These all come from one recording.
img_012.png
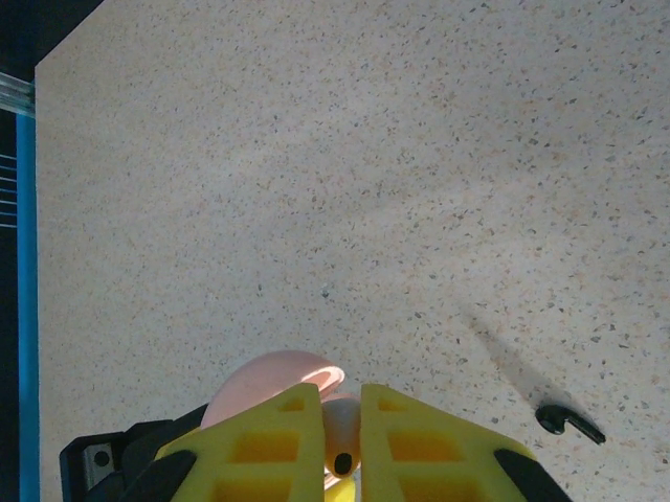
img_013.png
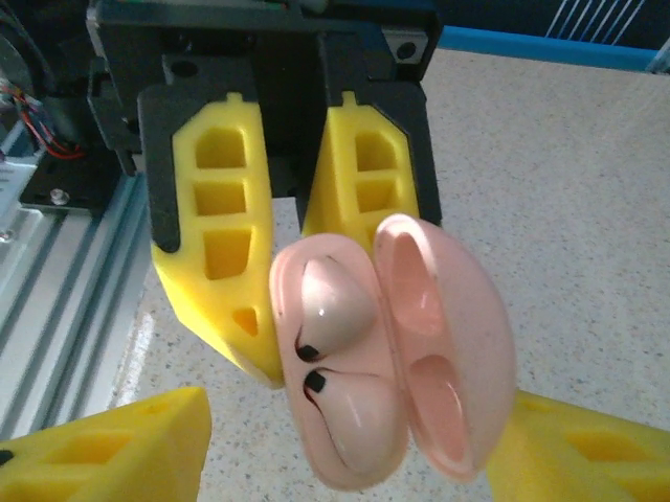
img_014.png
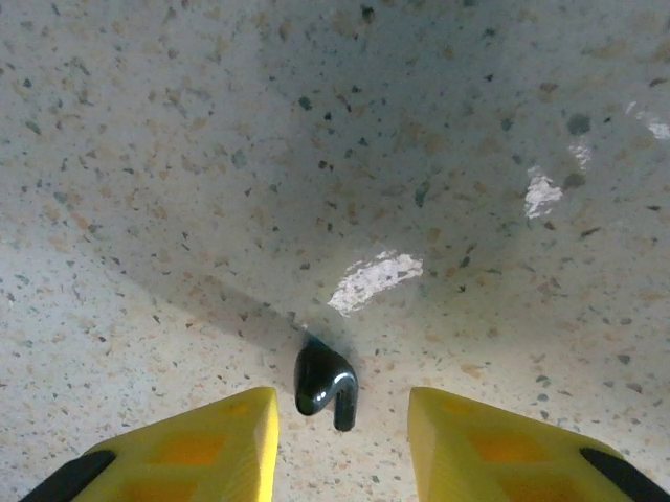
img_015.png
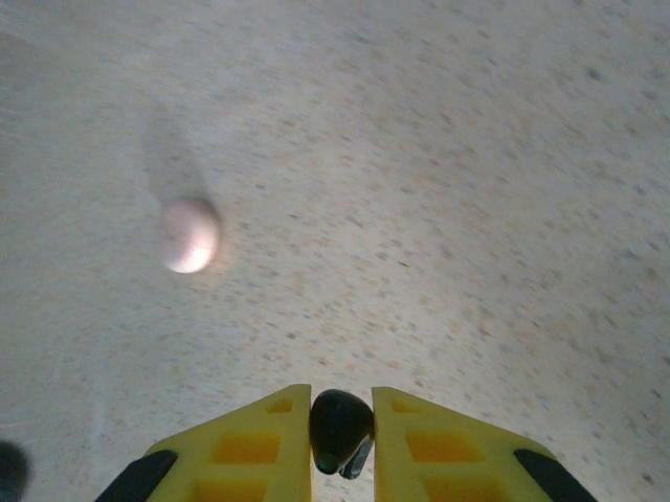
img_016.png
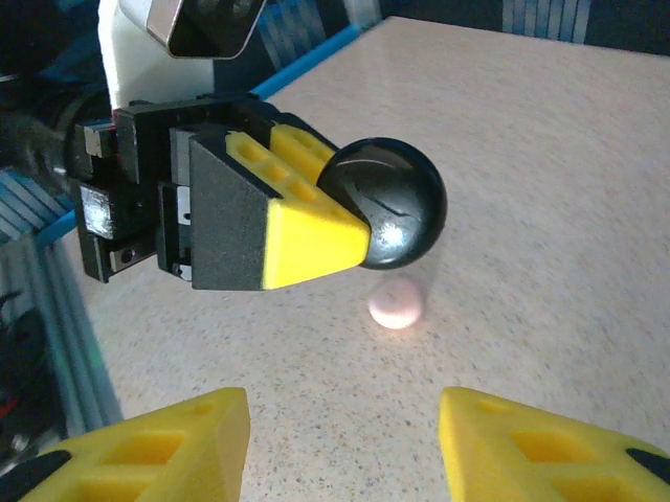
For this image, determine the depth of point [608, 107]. Roughly 453 mm.
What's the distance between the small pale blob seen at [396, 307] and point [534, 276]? Roughly 122 mm.
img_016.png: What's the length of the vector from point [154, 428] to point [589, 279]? Roughly 354 mm.
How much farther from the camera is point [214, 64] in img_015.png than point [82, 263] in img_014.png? 174 mm.
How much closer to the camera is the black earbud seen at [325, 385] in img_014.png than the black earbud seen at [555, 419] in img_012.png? 113 mm.
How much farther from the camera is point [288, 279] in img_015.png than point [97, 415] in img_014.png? 92 mm.
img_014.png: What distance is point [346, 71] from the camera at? Roughly 70 mm.
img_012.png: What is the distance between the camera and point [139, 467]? Roughly 139 mm.
